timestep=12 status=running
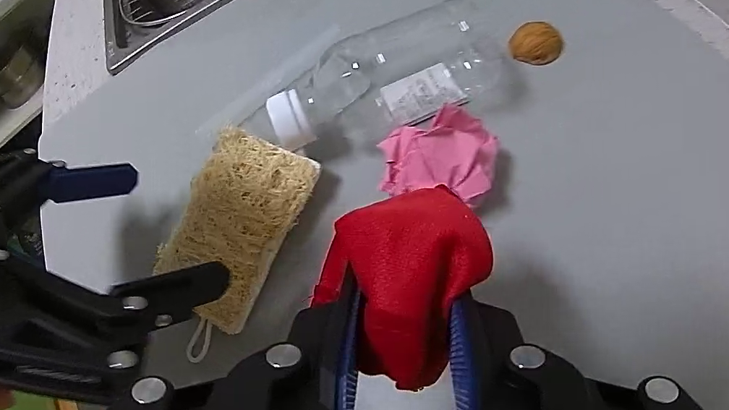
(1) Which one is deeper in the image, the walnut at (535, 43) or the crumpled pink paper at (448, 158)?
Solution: the walnut
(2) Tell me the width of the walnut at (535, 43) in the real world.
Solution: roughly 3.2 centimetres
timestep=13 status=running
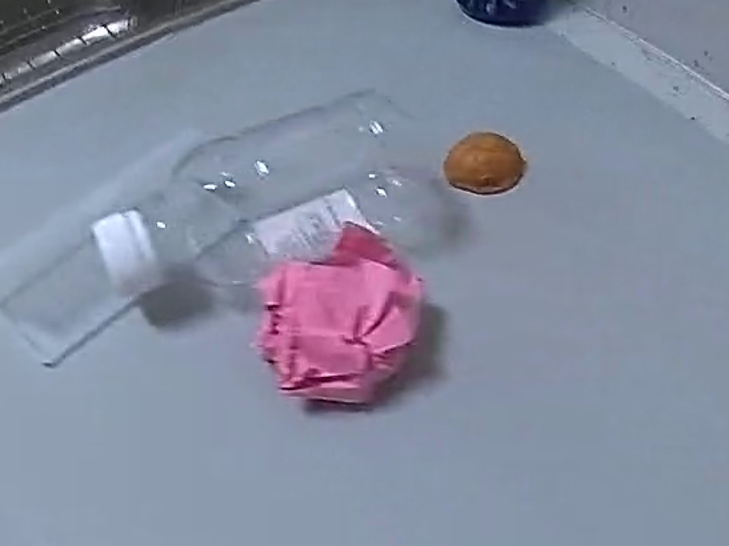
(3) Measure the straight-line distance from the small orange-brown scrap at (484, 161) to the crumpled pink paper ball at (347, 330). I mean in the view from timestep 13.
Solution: roughly 12.6 centimetres
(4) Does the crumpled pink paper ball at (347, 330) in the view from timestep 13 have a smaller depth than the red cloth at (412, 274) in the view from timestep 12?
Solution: no
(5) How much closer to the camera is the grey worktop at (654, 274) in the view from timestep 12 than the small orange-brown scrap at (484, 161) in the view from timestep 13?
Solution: 14.5 centimetres
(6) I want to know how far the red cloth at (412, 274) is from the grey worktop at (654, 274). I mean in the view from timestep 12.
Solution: roughly 17.0 centimetres
